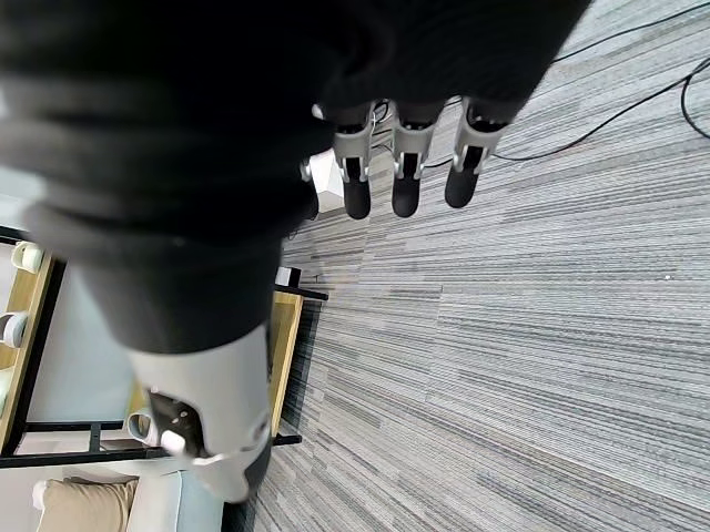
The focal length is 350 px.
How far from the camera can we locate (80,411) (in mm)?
1117

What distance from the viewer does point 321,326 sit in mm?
1330

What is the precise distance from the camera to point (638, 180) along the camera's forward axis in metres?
0.593

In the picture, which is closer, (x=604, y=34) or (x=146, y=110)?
(x=146, y=110)

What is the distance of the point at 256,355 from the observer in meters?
0.065

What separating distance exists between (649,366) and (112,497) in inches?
73.08

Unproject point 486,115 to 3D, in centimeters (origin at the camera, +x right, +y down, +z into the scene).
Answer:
(4.5, -5.2, 10.9)

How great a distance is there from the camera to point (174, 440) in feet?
0.212

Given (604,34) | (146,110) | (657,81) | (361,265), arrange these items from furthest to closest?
(361,265), (604,34), (657,81), (146,110)

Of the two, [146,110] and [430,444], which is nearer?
[146,110]

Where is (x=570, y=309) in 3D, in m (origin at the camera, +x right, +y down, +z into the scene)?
(0.419, 0.047, 0.640)

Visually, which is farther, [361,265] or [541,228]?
[361,265]

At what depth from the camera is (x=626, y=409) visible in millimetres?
543

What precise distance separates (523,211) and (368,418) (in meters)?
0.675

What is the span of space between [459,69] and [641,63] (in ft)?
2.761

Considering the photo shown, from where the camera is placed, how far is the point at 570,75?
0.730 metres

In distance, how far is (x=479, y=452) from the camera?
721mm

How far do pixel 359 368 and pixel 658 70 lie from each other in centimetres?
94.1

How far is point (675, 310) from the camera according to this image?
521 mm

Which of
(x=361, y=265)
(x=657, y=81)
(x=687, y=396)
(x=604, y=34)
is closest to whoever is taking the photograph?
(x=687, y=396)

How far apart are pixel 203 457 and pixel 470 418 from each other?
2.606ft

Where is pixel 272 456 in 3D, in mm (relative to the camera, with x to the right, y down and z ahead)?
(-275, 695, 1414)
